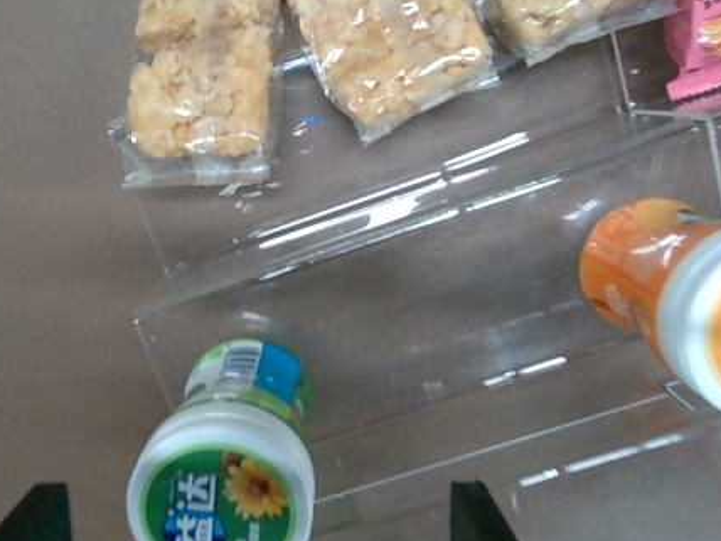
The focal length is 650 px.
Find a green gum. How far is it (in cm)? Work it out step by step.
Pixel: (221, 486)
Edge pixels: (135, 466), (312, 466)
Size in pixels = 312 − 135 = 177 px
Actual size ≈ 5.1 cm
Depth = focal length × actual size ÷ size in pixels = 650 × 5.1 ÷ 177 = 18.7 cm
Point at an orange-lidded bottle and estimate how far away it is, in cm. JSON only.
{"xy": [720, 305], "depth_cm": 17.1}
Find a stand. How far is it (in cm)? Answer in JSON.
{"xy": [467, 349], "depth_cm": 35.0}
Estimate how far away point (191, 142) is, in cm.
27.8
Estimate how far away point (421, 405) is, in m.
0.358
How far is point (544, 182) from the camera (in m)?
0.329
